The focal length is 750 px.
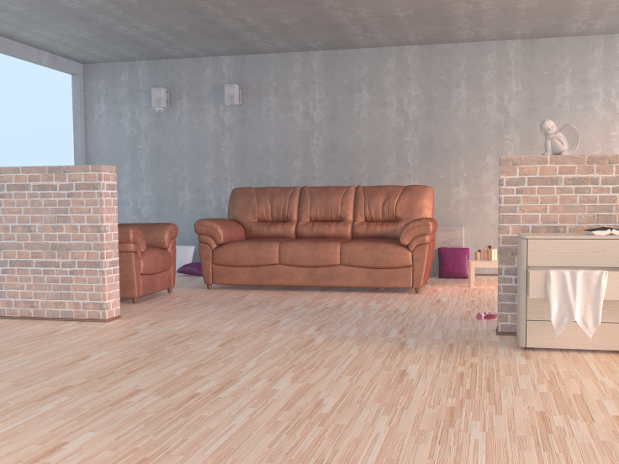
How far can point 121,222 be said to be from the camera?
8954 millimetres

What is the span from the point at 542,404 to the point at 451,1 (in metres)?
4.32

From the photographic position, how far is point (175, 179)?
8.78 m

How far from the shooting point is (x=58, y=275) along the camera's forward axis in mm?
5085

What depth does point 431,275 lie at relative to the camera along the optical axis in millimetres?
7958

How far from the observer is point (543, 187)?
434 cm

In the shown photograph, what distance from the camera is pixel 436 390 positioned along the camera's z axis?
3.13m

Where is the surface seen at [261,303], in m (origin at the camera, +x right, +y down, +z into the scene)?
(-0.39, 0.57, 5.93)

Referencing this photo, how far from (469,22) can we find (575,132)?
10.1ft

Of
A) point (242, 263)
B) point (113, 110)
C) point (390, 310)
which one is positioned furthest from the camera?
point (113, 110)

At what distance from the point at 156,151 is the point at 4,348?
195 inches

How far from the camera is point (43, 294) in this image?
5.12m

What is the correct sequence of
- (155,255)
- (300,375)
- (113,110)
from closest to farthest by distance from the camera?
(300,375) → (155,255) → (113,110)

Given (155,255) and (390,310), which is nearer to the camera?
(390,310)

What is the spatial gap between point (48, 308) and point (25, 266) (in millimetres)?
327

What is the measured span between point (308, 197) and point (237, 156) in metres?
1.54

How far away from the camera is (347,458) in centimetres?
229

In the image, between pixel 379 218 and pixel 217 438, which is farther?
pixel 379 218

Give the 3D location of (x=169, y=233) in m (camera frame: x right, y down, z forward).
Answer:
(-1.23, 0.01, 6.54)

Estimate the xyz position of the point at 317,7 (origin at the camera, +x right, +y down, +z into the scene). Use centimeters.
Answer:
(7, -193, 650)

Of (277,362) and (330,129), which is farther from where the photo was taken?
(330,129)

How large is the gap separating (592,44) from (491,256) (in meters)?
2.52

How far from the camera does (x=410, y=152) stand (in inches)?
320
